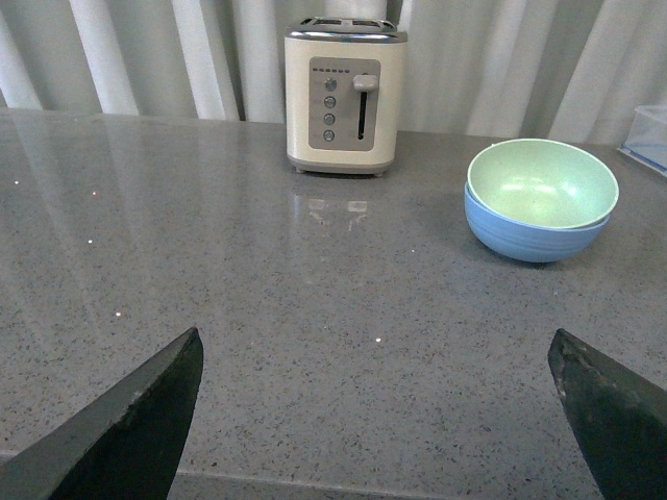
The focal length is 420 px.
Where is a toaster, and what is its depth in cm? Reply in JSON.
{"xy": [344, 63], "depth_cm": 49.9}
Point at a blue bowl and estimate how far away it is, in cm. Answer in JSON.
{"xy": [524, 242], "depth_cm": 38.0}
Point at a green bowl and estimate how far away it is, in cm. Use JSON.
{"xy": [543, 182], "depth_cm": 44.7}
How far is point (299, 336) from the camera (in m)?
0.316
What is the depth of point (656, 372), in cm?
30.1
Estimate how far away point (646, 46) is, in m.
0.685
